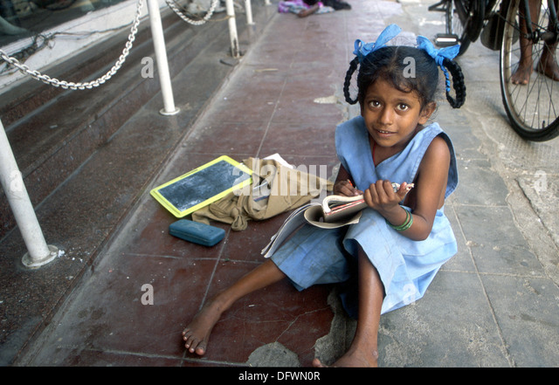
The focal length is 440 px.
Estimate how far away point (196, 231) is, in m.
2.037
